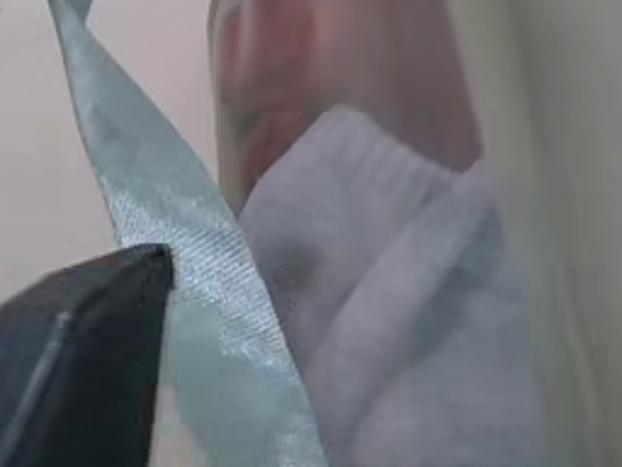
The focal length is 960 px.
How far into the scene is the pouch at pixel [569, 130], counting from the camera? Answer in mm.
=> Approx. 98 mm.
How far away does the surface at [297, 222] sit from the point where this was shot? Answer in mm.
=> Approx. 181 mm.
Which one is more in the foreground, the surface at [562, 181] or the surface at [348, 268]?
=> The surface at [562, 181].
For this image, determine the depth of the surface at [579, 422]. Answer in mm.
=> Approx. 91 mm.
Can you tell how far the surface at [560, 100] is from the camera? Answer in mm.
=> Approx. 99 mm.
